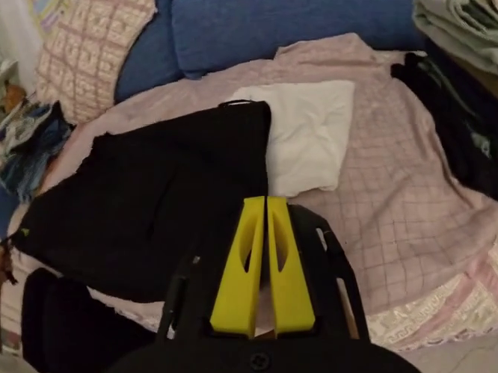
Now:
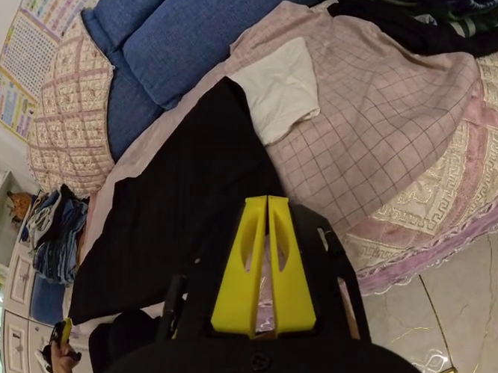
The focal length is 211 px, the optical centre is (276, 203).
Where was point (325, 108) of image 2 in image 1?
[343, 188]
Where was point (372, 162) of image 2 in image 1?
[362, 281]
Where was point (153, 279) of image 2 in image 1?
[105, 268]
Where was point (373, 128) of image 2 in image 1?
[380, 248]
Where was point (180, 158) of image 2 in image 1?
[176, 156]
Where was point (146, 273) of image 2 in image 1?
[99, 256]
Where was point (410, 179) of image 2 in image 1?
[388, 307]
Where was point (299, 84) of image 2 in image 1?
[329, 143]
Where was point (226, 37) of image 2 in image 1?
[278, 38]
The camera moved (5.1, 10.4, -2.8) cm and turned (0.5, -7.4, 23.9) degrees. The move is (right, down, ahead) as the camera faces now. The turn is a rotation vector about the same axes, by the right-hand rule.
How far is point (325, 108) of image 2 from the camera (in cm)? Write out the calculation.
In image 1: (343, 188)
Lens distortion: too large to triangulate
Estimated depth: about 37.9 cm
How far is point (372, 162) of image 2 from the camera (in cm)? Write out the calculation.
In image 1: (362, 281)
Lens distortion: too large to triangulate
Estimated depth: about 27.6 cm
